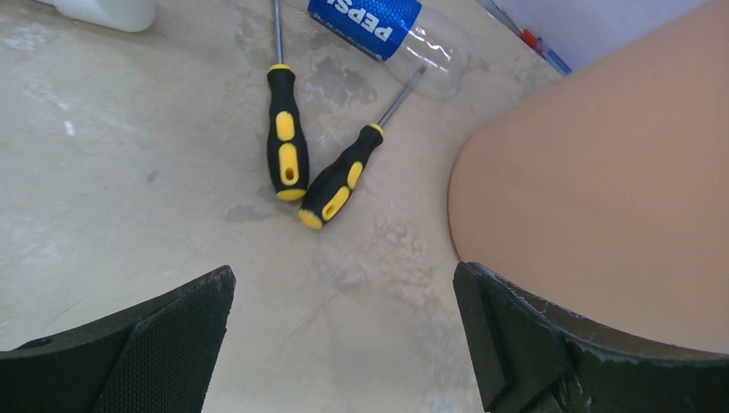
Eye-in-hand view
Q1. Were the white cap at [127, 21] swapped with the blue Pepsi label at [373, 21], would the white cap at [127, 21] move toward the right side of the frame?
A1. yes

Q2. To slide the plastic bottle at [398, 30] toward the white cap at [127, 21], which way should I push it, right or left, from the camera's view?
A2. left

